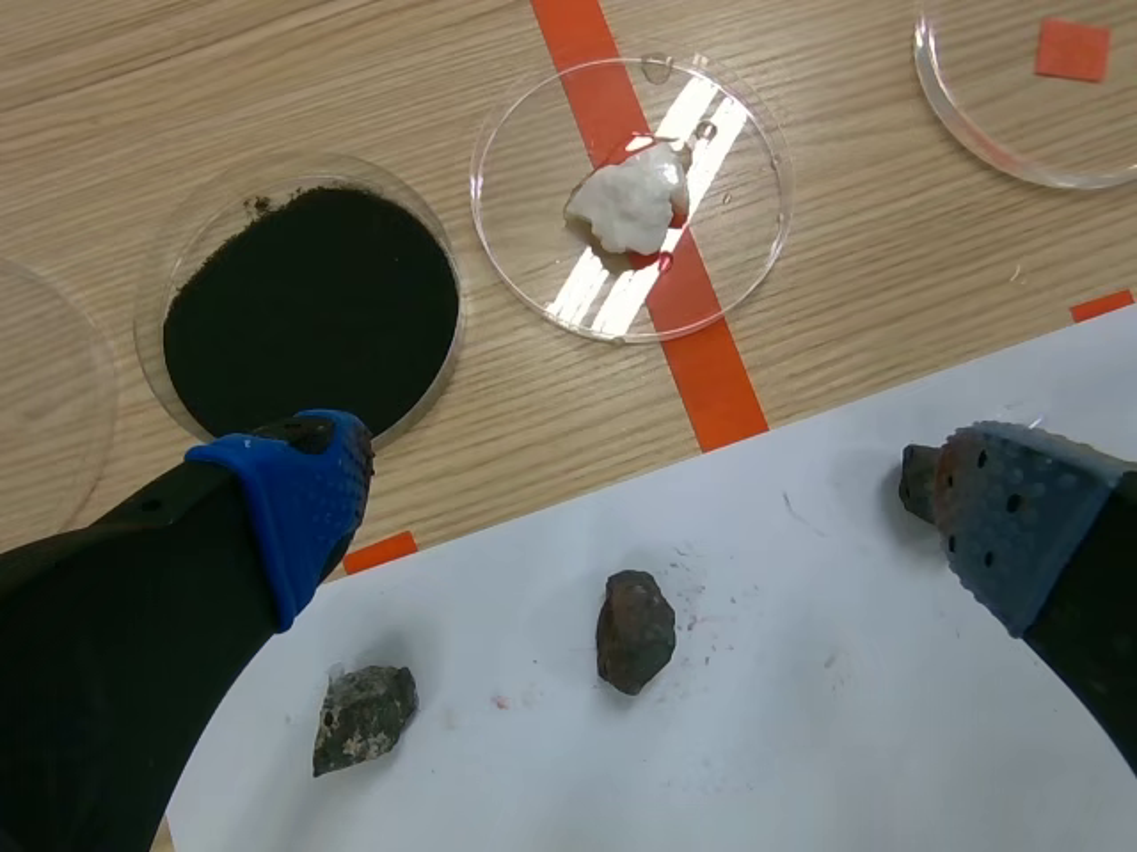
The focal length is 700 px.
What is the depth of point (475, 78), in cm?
21.0
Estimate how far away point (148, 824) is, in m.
0.072
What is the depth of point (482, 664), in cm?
18.1
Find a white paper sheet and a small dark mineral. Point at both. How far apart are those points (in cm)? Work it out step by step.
White paper sheet: pixel (842, 705), depth ≈ 18.1 cm
Small dark mineral: pixel (636, 616), depth ≈ 16.4 cm
Offset across the image ≈ 6.2 cm
Depth offset = 18.1 − 16.4 = 1.7 cm
Distance = √(offset across the image² + depth offset²) = √(6.2² + 1.7²) = 6.4 cm
